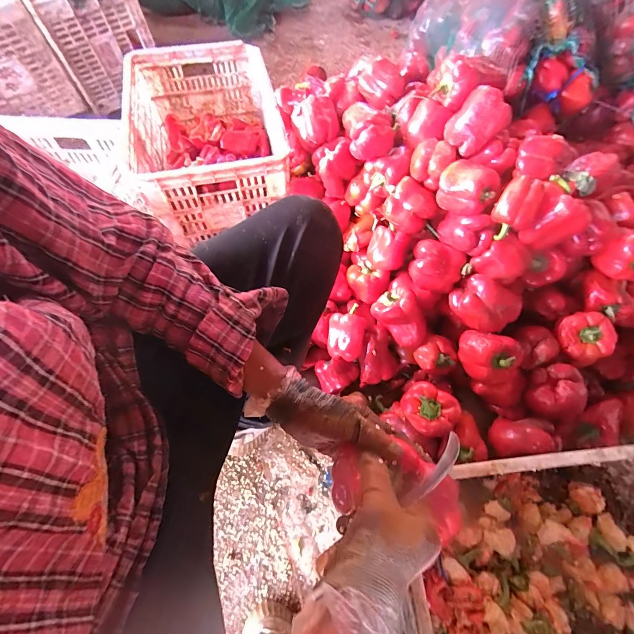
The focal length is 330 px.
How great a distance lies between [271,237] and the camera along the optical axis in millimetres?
396

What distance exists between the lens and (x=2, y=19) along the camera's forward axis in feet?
3.258

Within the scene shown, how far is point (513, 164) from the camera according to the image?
631 mm

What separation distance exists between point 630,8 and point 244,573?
5.402ft

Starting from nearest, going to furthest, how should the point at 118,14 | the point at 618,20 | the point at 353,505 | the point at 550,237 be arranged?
1. the point at 353,505
2. the point at 550,237
3. the point at 618,20
4. the point at 118,14

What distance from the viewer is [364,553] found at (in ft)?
0.809

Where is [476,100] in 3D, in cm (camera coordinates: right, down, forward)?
(28.7, -39.0, 59.3)

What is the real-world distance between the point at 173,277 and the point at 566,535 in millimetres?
724

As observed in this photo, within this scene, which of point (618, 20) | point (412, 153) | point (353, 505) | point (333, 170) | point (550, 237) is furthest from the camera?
point (618, 20)

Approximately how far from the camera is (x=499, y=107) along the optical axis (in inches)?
23.30

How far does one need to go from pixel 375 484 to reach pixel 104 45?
1531mm

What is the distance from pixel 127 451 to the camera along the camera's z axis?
0.295m

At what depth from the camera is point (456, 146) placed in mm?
635

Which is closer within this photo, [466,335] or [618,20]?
[466,335]

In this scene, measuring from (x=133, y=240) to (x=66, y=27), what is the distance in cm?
130.9

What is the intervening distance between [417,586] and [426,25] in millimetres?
1427

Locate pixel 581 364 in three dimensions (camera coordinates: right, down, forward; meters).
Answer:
(0.524, 0.094, 0.652)

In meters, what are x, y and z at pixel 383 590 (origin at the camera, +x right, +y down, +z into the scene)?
(0.048, 0.197, 0.237)

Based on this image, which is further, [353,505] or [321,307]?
[321,307]

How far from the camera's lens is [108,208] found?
29.9 centimetres

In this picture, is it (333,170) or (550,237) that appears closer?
(550,237)

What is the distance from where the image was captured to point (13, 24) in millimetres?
1010

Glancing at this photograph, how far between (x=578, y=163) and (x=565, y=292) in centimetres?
25.5
